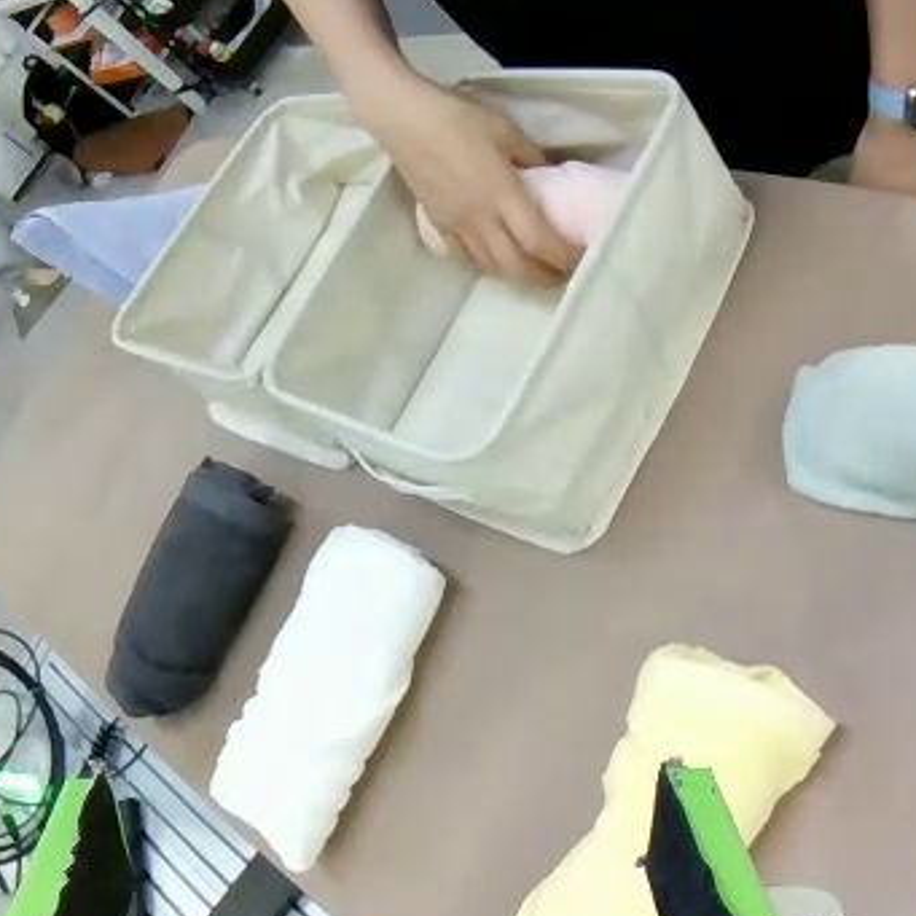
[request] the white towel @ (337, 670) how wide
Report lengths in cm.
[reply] That'd be about 9.0 cm.
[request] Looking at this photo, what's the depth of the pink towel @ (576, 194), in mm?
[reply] 574 mm or so.
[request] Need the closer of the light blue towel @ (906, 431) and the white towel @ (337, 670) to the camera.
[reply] The light blue towel, it seems.
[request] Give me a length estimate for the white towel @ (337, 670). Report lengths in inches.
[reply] close to 8.2 in
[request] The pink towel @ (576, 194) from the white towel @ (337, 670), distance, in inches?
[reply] roughly 13.1 in
